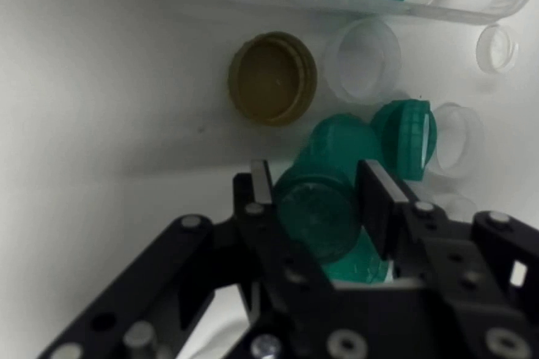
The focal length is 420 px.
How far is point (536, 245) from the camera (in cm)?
10.9
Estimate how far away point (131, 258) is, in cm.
17.0
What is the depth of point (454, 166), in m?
0.249
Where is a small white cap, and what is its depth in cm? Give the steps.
Pixel: (362, 57)
Edge pixels: (362, 19), (362, 103)
Size in pixels = 103 - 19 = 84 px
Real size ≈ 4.1 cm
Depth = focal length · real size / size in pixels = 420 · 4.1 / 84 = 20.5 cm
